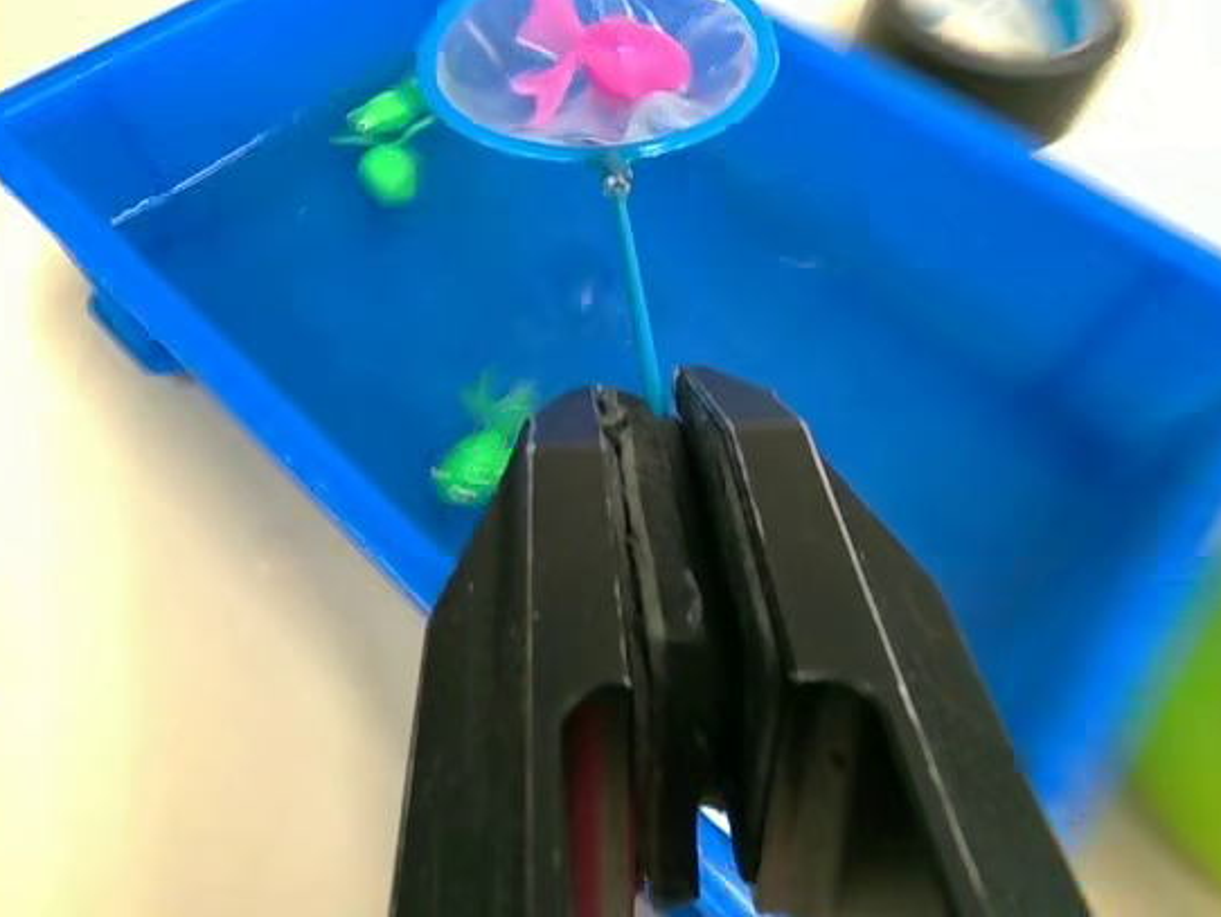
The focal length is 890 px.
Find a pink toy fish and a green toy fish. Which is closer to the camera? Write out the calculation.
Pink toy fish: at (629, 59), depth ≈ 19.1 cm
Green toy fish: at (469, 476), depth ≈ 25.1 cm
Compare the depths: 19.1 < 25.1
Closer: pink toy fish
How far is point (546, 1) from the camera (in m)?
0.200
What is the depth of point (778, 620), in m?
0.057
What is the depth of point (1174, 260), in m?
0.249
